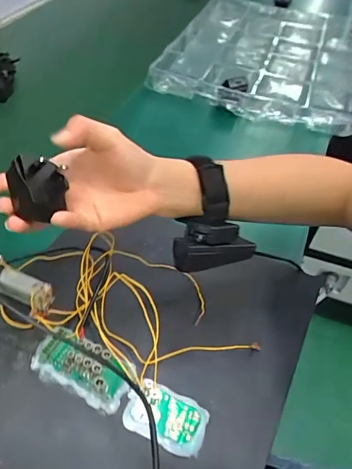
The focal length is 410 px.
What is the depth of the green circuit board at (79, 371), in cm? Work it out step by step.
Opposite edges: (38, 345), (126, 393)
True span: about 9.0 cm
Apparent span = sqrt((126 - 38)^2 + (393 - 345)^2) = 100 px
Depth = focal length * true span / apparent span = 410 * 9.0 / 100 = 36.9 cm
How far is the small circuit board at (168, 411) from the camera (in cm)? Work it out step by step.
Opposite edges: (128, 399), (204, 437)
True span: about 7.3 cm
Apparent span = sqrt((204 - 128)^2 + (437 - 399)^2) = 85 px
Depth = focal length * true span / apparent span = 410 * 7.3 / 85 = 35.2 cm
